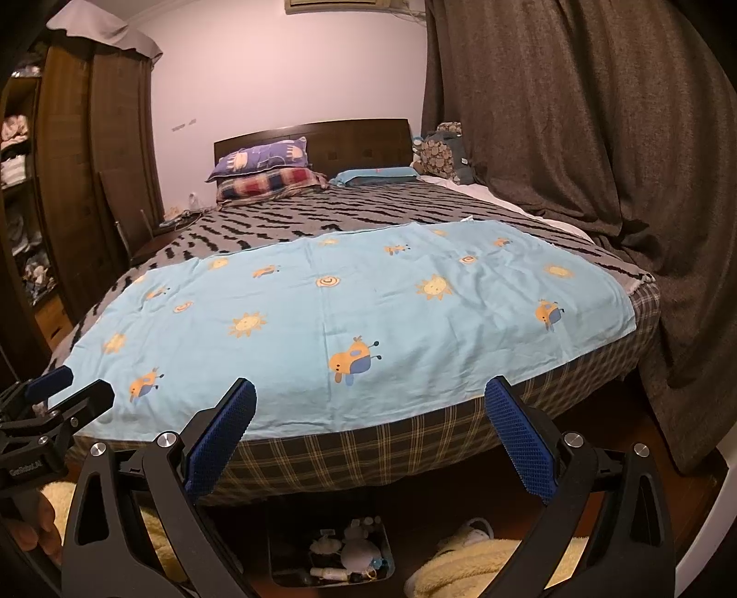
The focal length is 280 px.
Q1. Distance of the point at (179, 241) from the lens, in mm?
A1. 995 millimeters.

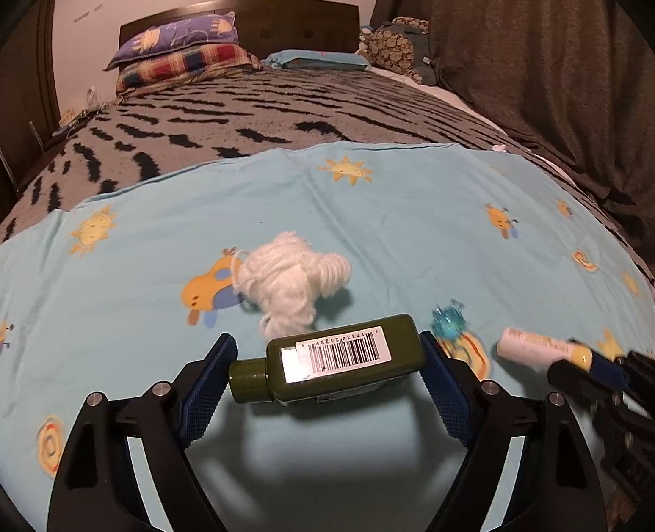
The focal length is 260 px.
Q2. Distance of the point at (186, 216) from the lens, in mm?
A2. 209 millimeters.

